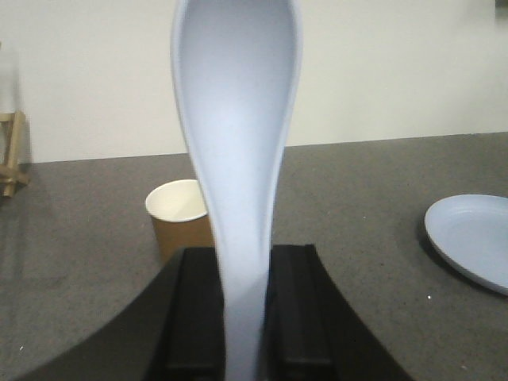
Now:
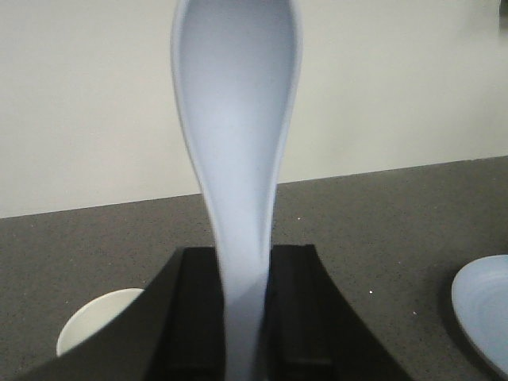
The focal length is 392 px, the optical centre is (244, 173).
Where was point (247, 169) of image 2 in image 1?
moved
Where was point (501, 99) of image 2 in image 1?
[497, 80]
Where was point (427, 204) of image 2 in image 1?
[423, 163]
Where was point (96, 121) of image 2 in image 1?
[154, 82]
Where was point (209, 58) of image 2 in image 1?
moved
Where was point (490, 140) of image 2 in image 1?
[487, 117]
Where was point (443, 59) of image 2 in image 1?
[444, 42]
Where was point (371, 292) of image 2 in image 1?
[364, 217]
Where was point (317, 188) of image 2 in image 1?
[330, 149]
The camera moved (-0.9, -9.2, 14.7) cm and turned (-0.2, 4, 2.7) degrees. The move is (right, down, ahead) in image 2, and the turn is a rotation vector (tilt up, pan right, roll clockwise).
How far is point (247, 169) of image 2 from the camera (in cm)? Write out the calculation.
In image 1: it moved, so can't triangulate
Estimated depth ≈ 10.4 cm
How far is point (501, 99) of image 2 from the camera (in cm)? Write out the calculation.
In image 1: (497, 80)
Lens distortion: small
Corrected for the turn = (497, 80) rotated by (0.2, -4, -2.7) degrees = (456, 72)
Shift in x = 456 − 501 = -45 px
Pixels from centre = 456 − 244 = 212 px
Depth = (focal length × move right − pixels from centre × move ahead) / shift = (392 × (-0.9) − 212 × 14.7) / (-45) = (-352.8 − 3116.4) / (-45) = -3469.2 / (-45) = 77.1 cm
